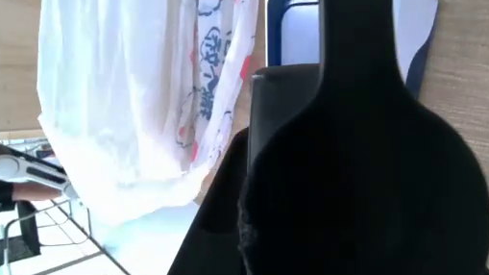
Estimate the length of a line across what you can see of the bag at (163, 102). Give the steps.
Real size ~ 19.5 cm
Endpoints: (40, 102), (234, 102)
Size in the image = 234 - 40 = 194 px
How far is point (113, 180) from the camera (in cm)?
35.3
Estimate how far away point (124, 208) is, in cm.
32.4
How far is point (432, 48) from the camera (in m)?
0.212
